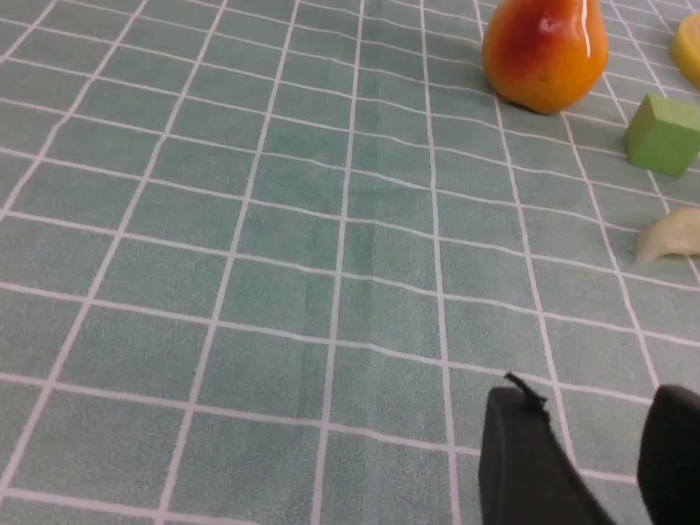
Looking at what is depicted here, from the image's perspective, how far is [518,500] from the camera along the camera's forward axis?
0.281ft

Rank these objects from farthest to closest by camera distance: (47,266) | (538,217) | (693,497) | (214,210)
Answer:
1. (538,217)
2. (214,210)
3. (47,266)
4. (693,497)

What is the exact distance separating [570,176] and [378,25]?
0.19 meters

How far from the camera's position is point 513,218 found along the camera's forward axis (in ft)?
1.19

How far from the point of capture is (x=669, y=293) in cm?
34.7

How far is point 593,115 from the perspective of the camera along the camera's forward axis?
0.48 m

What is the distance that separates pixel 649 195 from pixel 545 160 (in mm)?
66

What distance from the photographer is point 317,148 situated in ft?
1.20

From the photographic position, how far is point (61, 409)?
0.22 metres

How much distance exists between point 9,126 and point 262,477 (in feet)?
0.71

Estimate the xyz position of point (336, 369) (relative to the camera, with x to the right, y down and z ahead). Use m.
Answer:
(-0.005, 0.042, 0.258)

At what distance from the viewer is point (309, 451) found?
22.8 cm

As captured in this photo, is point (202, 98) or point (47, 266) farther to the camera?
point (202, 98)

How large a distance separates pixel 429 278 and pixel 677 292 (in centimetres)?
13.9

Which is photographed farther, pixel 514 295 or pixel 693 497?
pixel 514 295

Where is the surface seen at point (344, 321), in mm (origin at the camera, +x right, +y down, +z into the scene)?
(-2, 25, 277)

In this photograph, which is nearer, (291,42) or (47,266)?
(47,266)

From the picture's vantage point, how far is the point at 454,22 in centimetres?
54.4

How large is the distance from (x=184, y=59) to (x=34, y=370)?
23.7cm

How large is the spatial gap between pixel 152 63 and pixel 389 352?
235mm

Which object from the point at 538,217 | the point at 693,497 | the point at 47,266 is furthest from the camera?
the point at 538,217

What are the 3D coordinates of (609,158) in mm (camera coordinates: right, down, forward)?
(169, -68, 437)

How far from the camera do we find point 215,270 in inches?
11.02
